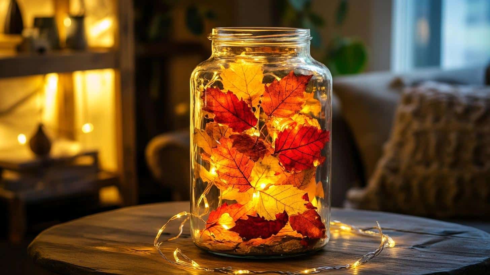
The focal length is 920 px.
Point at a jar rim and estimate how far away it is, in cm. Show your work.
Position in the image: (260, 35)
Endpoints: (209, 35), (310, 37)
Apparent size = √((310 − 209)² + (37 − 35)²) = 101 px
True size ≈ 11.3 cm
Depth = focal length × true size / apparent size = 920 × 11.3 / 101 = 102.9 cm
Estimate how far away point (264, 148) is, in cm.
100.5
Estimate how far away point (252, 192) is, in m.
1.014
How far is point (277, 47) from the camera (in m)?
1.040
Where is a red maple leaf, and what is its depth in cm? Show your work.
Position in the image: (229, 109)
Endpoints: (203, 93), (254, 126)
Apparent size = √((254 − 203)² + (126 − 93)²) = 61 px
True size ≈ 6.7 cm
Depth = focal length × true size / apparent size = 920 × 6.7 / 61 = 101.0 cm
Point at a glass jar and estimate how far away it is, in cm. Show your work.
Position in the image: (261, 145)
Endpoints: (261, 29), (261, 255)
Apparent size = 255 − 29 = 226 px
True size ≈ 24.9 cm
Depth = focal length × true size / apparent size = 920 × 24.9 / 226 = 101.4 cm
